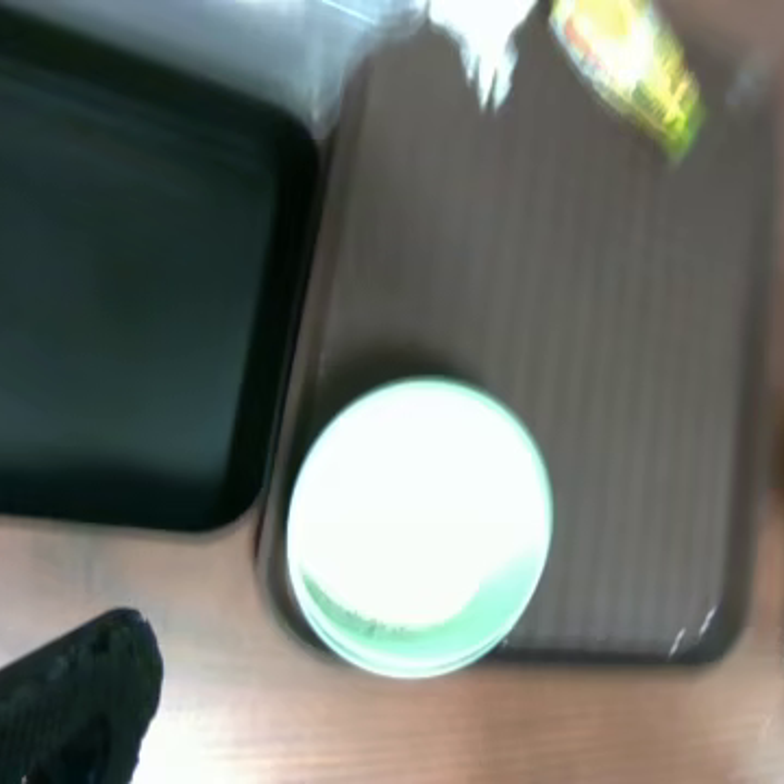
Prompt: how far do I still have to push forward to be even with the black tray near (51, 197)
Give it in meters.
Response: 0.222

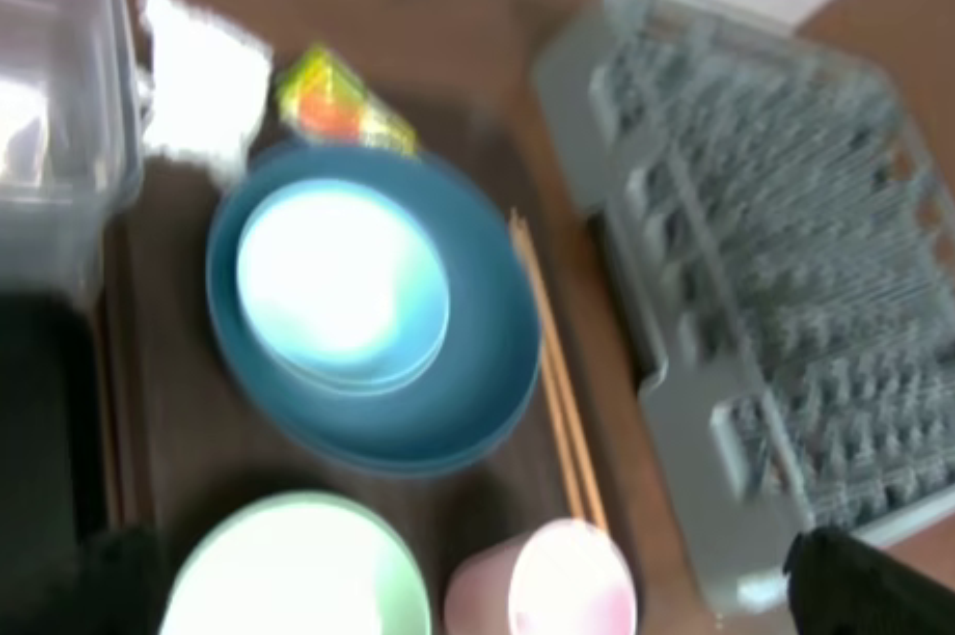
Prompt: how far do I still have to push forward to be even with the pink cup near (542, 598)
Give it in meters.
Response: 0.169

